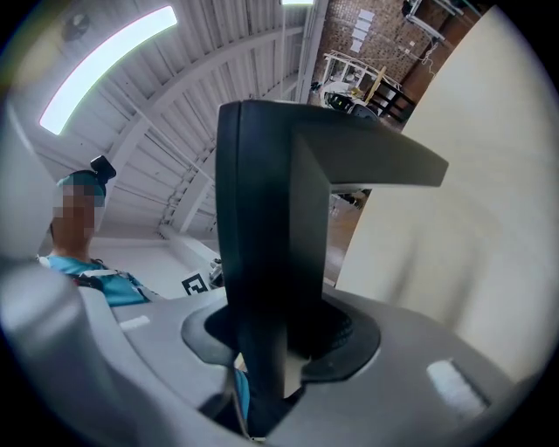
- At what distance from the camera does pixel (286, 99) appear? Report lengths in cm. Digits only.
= 334.6
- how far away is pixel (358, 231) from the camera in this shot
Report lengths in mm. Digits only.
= 336
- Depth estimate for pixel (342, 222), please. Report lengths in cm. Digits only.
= 241.1
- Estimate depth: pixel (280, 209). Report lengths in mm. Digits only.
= 64
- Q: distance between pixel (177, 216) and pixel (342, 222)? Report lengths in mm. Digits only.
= 3164
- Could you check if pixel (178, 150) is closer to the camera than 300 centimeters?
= Yep.
